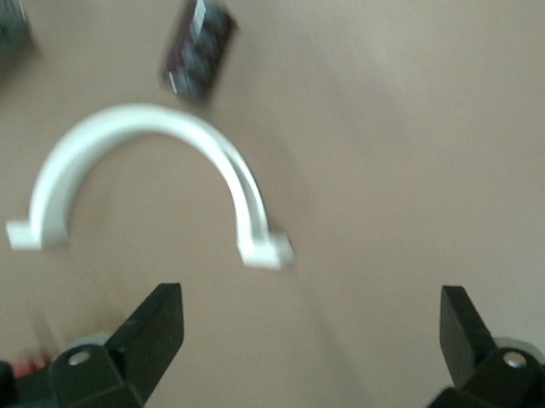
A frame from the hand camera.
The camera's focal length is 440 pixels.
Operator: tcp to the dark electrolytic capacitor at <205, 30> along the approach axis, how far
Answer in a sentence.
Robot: Counting only the direction the gripper points, the dark electrolytic capacitor at <205, 30> is ahead of the jaw tips by 13 centimeters.
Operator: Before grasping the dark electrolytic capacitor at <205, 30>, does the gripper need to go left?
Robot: Yes.
